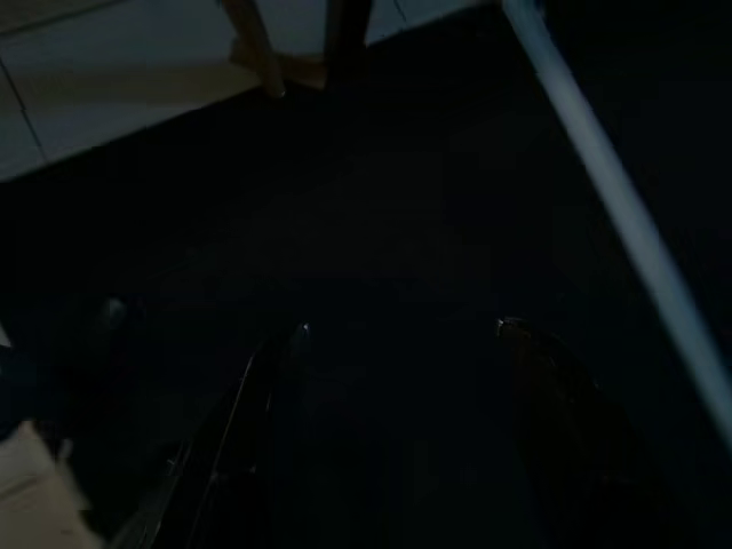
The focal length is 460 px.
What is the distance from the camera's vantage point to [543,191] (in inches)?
30.96

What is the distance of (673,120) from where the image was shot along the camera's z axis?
0.851 meters

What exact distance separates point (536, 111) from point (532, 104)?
15 mm

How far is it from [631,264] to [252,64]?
72.2 centimetres

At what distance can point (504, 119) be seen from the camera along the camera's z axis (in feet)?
2.608

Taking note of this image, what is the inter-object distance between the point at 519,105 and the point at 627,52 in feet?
0.837

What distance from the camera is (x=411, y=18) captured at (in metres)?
0.789

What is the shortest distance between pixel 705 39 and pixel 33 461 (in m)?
1.323

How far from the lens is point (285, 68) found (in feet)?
2.396

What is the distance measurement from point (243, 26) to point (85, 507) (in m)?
0.648

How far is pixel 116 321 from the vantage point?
630 millimetres

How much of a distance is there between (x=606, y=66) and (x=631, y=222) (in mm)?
292

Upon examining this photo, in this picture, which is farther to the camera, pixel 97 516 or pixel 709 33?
pixel 709 33

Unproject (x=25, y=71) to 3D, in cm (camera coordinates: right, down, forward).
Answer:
(-50.4, -28.9, 67.4)

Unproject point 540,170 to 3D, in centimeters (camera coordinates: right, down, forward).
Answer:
(29.8, -16.7, 79.1)

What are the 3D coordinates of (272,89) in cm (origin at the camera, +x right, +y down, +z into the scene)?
(-14.7, -27.6, 71.1)

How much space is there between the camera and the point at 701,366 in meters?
0.802

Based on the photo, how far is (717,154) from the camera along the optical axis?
0.855 m

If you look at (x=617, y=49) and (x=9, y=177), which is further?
(x=617, y=49)

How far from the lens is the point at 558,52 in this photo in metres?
0.825

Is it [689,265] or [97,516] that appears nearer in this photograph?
[97,516]
